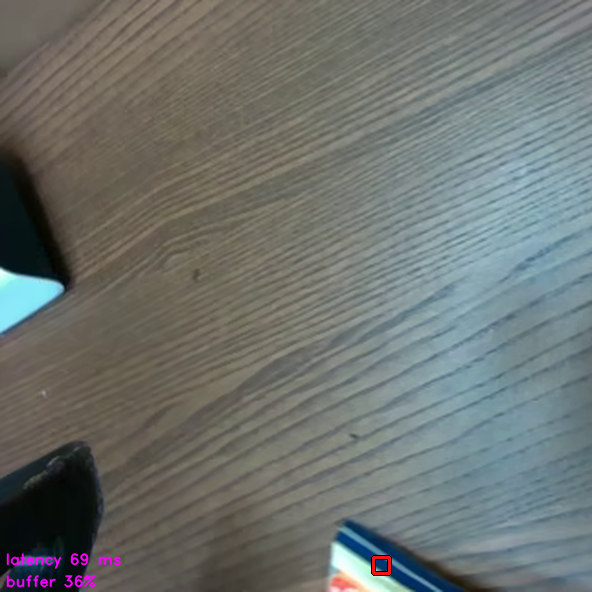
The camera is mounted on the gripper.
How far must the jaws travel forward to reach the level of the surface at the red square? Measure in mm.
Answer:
146 mm
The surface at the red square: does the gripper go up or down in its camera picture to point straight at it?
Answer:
Down
